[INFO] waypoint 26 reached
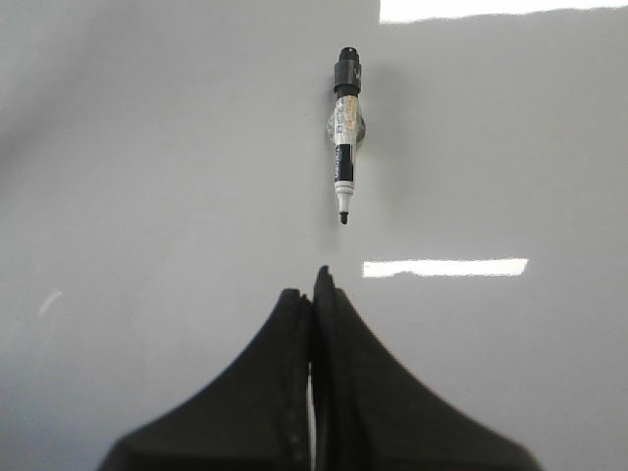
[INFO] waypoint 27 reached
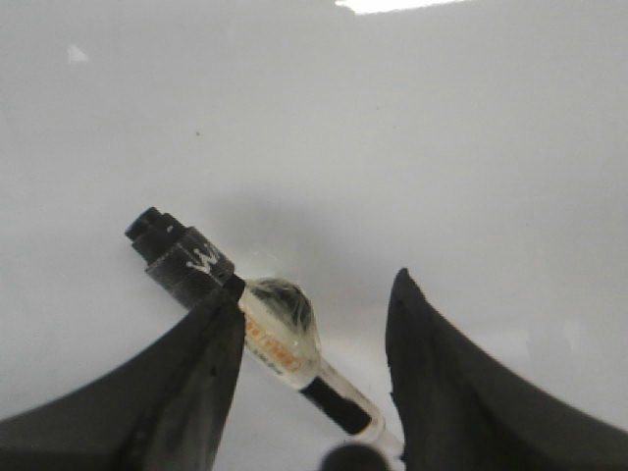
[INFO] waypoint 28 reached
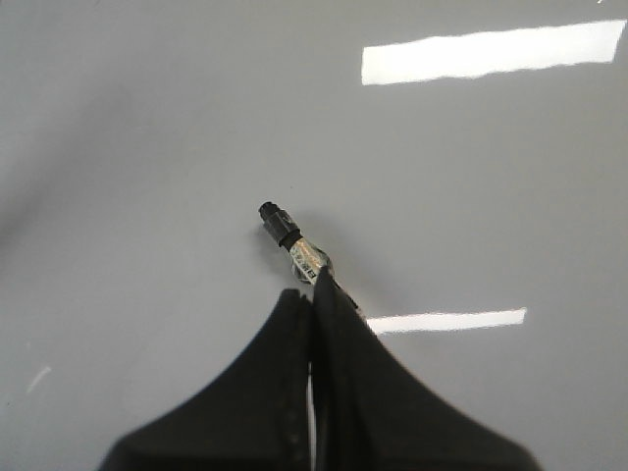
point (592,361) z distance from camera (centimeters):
35.4
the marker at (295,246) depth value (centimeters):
36.6
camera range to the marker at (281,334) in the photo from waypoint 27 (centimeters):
16.6
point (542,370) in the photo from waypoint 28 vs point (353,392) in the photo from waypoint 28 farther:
point (542,370) in the photo from waypoint 28
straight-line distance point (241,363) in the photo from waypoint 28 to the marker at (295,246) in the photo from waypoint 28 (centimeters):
28.1
